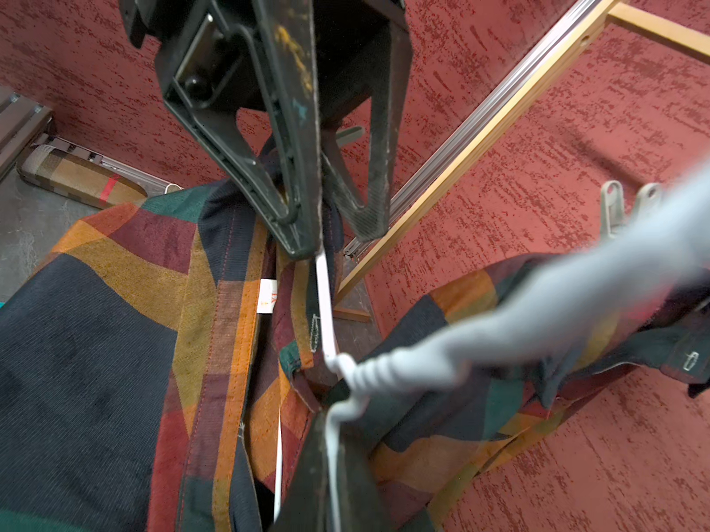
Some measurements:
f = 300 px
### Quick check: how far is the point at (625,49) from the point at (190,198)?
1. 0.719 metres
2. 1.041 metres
1

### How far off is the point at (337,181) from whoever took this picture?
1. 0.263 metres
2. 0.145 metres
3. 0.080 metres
2

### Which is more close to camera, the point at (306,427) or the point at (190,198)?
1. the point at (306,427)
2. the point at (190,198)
1

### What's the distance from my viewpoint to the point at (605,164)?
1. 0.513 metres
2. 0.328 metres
1

